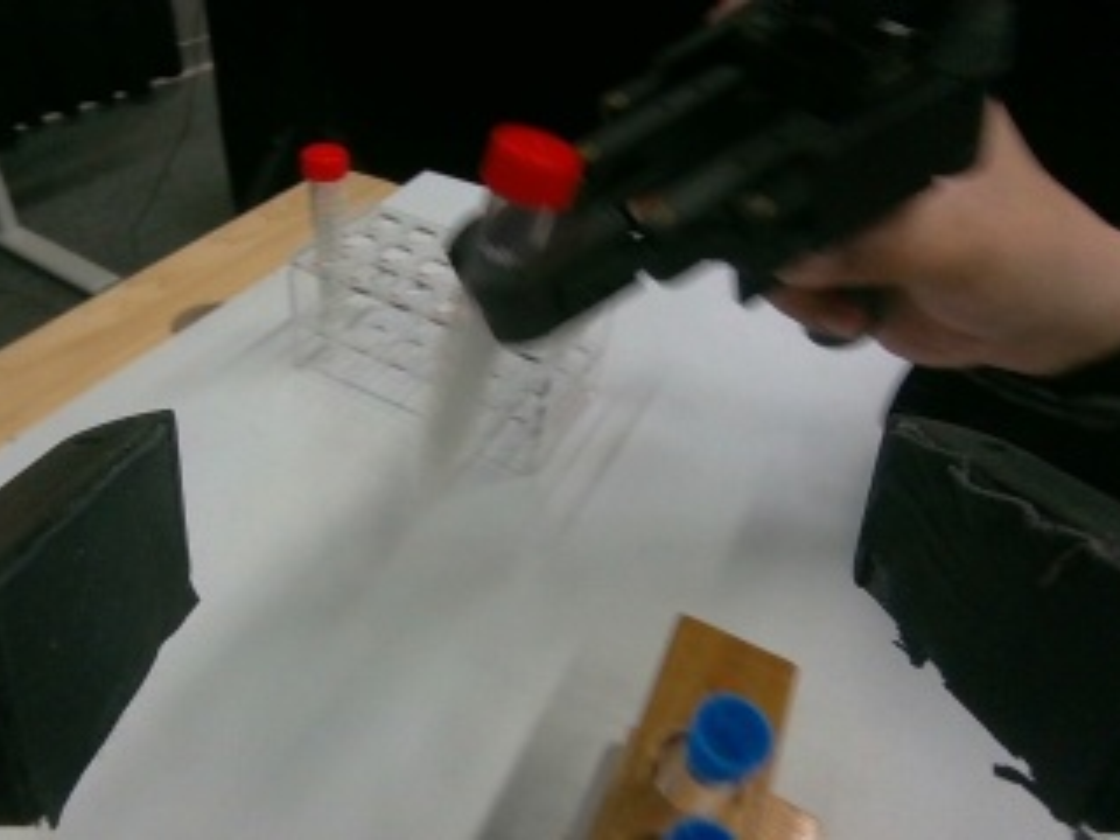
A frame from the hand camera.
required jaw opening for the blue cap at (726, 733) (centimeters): 2
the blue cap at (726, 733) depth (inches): 6
